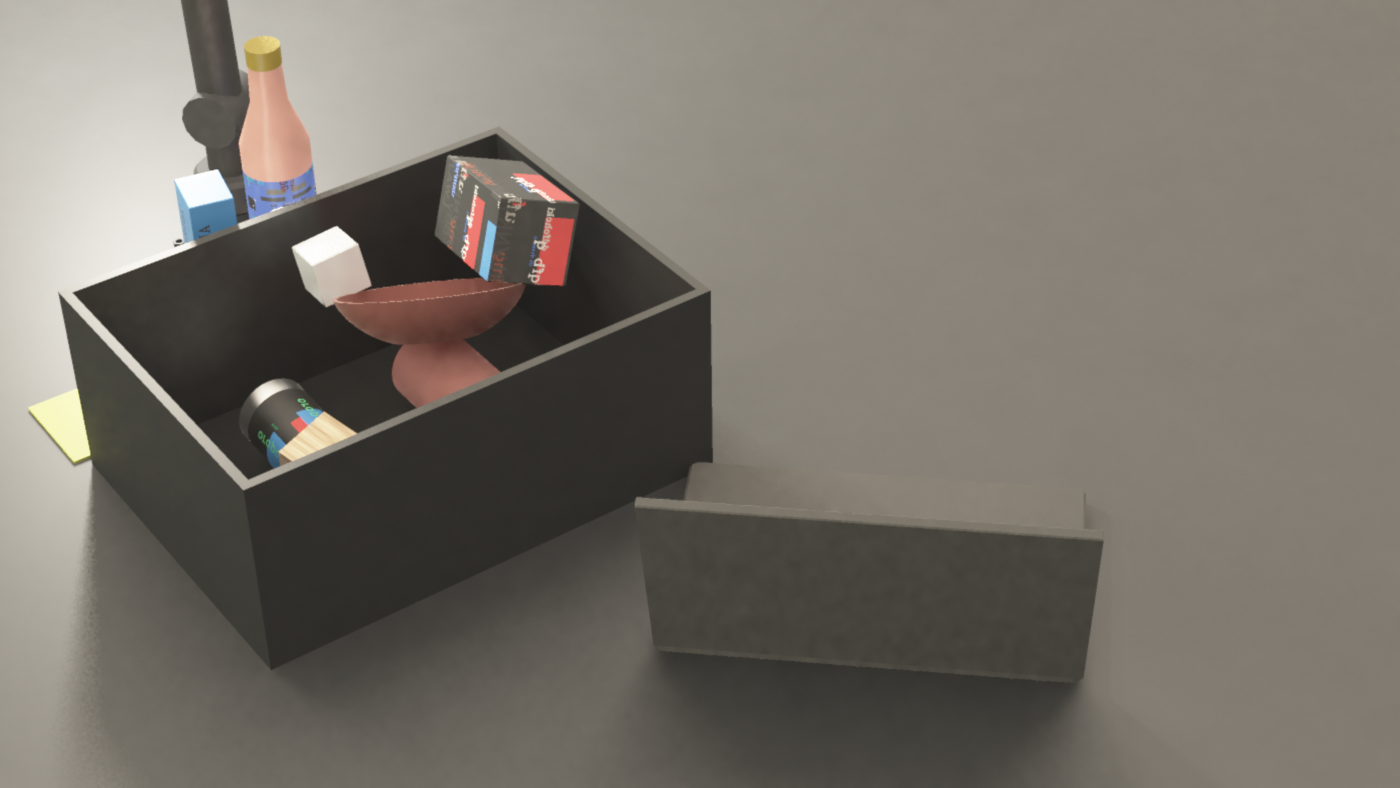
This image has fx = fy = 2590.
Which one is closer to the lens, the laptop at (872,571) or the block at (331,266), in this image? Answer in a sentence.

The nearer to the camera, of the laptop at (872,571) and the block at (331,266), is the laptop.

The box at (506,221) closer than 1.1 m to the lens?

No

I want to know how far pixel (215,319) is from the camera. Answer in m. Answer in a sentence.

Along the camera's viewing axis, pixel (215,319) is 2.08 m out.

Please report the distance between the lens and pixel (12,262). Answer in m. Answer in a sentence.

Seen from the camera, pixel (12,262) lies at a depth of 2.32 m.

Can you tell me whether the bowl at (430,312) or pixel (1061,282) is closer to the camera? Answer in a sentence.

Of the two, the bowl at (430,312) and pixel (1061,282), the one nearest the camera is the bowl at (430,312).

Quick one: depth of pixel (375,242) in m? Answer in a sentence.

The camera depth at pixel (375,242) is 2.14 m.

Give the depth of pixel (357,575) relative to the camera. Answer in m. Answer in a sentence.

Pixel (357,575) lies at roughly 1.90 m from the camera.

